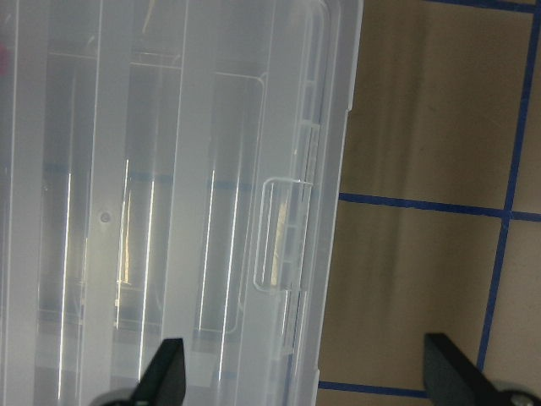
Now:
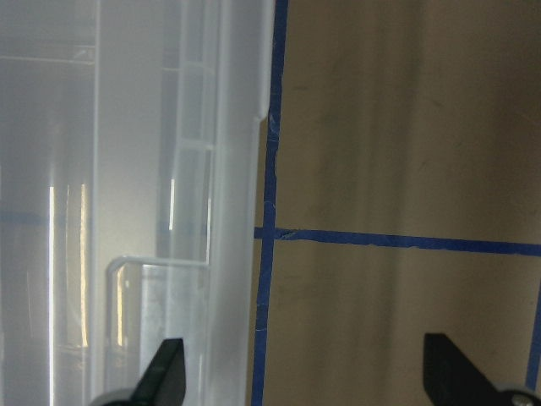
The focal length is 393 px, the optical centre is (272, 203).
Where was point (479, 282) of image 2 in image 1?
[456, 234]
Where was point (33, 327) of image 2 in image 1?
[140, 256]
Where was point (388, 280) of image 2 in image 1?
[393, 230]
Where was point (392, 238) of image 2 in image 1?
[397, 200]
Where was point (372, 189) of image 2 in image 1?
[385, 166]
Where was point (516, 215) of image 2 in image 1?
[483, 188]
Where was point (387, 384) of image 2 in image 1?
[390, 304]
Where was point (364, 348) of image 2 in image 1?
[375, 278]
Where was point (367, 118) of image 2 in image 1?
[383, 117]
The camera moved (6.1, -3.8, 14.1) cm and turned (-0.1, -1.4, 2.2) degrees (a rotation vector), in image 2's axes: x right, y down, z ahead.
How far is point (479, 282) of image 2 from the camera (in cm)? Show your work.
Match in image 1: (456, 234)
Lens distortion: small
With the camera's turn undone = (456, 234) rotated by (0.1, 1.4, -2.2) degrees = (469, 226)
Parallax in y = 226 - 282 = -56 px
Pixels from centre = 226 - 203 = 23 px
Depth = (focal length * move down - pixels from centre * move ahead) / parallax = (393 * (-3.8) - 23 * 14.1) / (-56) = (-1493.4 - 324.3) / (-56) = -1817.7 / (-56) = 32.5 cm
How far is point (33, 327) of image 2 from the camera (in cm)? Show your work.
Match in image 1: (140, 256)
Lens distortion: small
With the camera's turn undone = (140, 256) rotated by (0.1, 1.4, -2.2) degrees = (153, 260)
Parallax in x = 153 - 33 = 120 px
Pixels from centre = 153 - 272 = -119 px
Depth = (focal length * move right - pixels from centre * move ahead) / parallax = (393 * 6.1 - (-119) * 14.1) / 120 = (2397.3 - (-1677.9)) / 120 = 4075.2 / 120 = 34.0 cm
